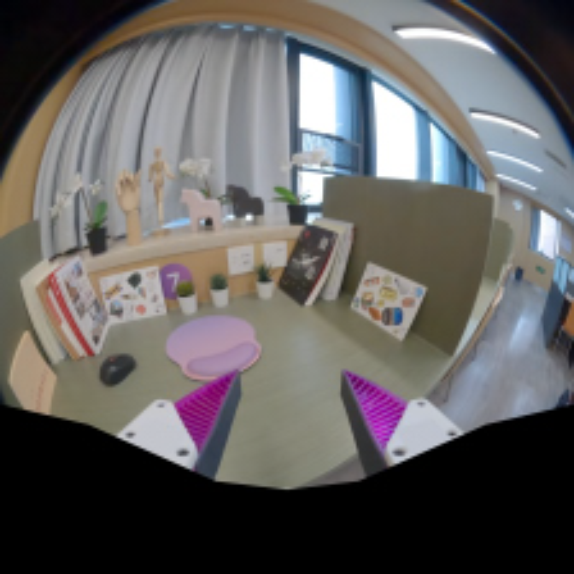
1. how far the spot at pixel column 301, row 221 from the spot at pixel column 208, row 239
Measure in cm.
Best guess: 34.2 centimetres.
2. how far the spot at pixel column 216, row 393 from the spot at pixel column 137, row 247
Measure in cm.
Best guess: 61.6 centimetres.
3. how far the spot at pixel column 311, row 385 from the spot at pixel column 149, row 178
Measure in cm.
Best guess: 83.2 centimetres.
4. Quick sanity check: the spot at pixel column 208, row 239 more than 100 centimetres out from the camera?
no
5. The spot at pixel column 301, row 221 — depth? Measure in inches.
Depth: 31.4 inches.
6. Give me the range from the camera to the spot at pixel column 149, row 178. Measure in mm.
About 630 millimetres from the camera.
